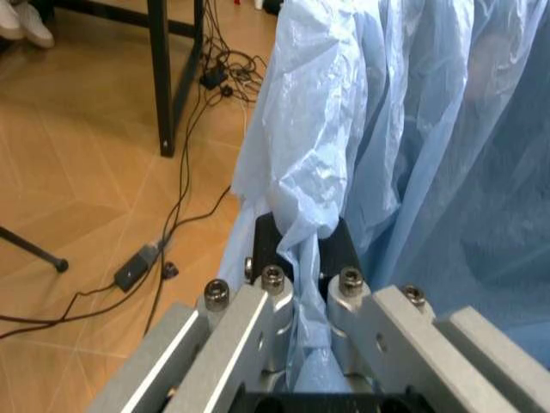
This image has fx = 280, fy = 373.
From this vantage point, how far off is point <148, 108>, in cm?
about 139.1 cm
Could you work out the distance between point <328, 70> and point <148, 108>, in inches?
about 58.1 in
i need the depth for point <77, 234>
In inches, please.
about 38.0 in
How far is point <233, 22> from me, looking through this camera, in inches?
about 83.5 in
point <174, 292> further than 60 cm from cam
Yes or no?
yes
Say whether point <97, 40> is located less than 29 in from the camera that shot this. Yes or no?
no
